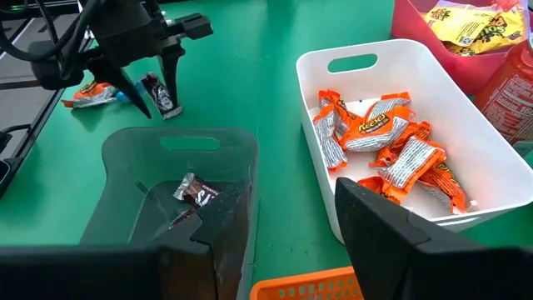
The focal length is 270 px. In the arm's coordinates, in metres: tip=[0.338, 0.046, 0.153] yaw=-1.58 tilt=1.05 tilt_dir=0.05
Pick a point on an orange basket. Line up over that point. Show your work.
Orange basket: pixel (328, 284)
Going straight down, the gripper lands at: (294, 286)
Offset right in the image ≈ 0.023 m
Offset up in the image ≈ -0.009 m
Image right, in the arm's axes = (cos(yaw), sin(yaw)) = (cos(-1.58), sin(-1.58)) = (-0.009, -1.000)
Image up, in the arm's axes = (-sin(yaw), cos(yaw)) = (1.000, -0.009)
Move = offset right × image right + offset up × image up = 0.023 × (-0.009, -1.000) + (-0.009) × (1.000, -0.009) = (-0.009, -0.023) m
Goal = tip + move = (0.338, 0.046) + (-0.009, -0.023) = (0.329, 0.023) m
Length of the move = √((-0.009)² + (-0.023)²) = 0.025 m
Lined up already (within 0.02 m)? 0.025 ≥ 0.02, so no
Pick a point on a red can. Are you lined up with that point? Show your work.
Red can: pixel (504, 100)
Going straight down, the gripper lands at: (294, 286)
Offset right in the image ≈ 0.184 m
Offset up in the image ≈ 0.121 m
Image right, in the arm's axes = (cos(yaw), sin(yaw)) = (cos(-1.58), sin(-1.58)) = (-0.009, -1.000)
Image up, in the arm's axes = (-sin(yaw), cos(yaw)) = (1.000, -0.009)
Move = offset right × image right + offset up × image up = 0.184 × (-0.009, -1.000) + 0.121 × (1.000, -0.009) = (0.119, -0.185) m
Goal = tip + move = (0.338, 0.046) + (0.119, -0.185) = (0.457, -0.139) m
Length of the move = √(0.119² + (-0.185)²) = 0.220 m
Lined up (within 0.02 m)? 0.220 ≥ 0.02, so no
